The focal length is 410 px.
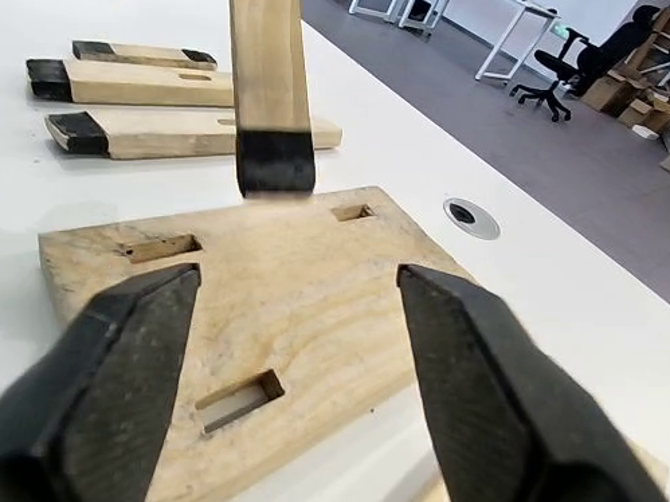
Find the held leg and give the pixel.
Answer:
(267, 53)

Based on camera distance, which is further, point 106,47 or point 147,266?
point 106,47

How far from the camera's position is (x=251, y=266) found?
0.693ft

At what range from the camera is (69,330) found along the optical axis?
0.209ft

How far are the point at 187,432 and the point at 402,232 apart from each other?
0.629 ft

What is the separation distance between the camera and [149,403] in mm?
73

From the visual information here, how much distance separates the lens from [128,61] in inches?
13.56

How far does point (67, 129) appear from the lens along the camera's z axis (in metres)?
0.240

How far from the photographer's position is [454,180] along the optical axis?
44.3 centimetres

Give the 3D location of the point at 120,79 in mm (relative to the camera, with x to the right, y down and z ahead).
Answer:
(-166, -133, 303)

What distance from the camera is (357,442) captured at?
190mm

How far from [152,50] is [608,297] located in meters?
0.473

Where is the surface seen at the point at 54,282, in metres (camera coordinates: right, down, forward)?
(-0.117, 0.013, 0.161)

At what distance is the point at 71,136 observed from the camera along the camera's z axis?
0.775 feet

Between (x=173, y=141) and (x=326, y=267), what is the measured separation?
0.146 metres

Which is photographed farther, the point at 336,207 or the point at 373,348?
the point at 336,207

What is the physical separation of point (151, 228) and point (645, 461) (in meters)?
0.296

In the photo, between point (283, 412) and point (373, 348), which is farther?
point (373, 348)

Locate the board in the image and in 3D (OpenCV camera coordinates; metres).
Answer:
[317, 239], at (-0.011, -0.007, 0.248)
